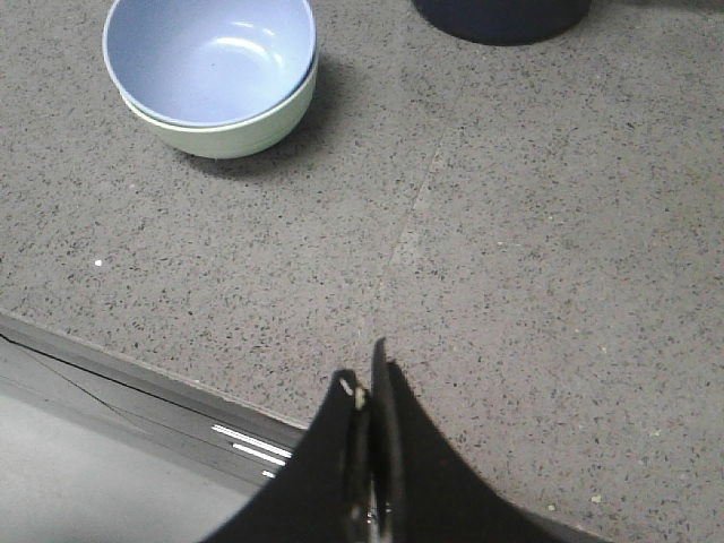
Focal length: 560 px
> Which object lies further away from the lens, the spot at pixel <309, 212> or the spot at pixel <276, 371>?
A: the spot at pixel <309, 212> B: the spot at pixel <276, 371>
A
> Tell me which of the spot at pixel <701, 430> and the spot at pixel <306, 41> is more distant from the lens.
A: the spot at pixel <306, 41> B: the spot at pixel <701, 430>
A
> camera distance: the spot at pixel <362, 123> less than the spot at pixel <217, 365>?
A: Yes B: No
B
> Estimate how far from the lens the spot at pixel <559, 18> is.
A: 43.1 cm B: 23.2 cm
A
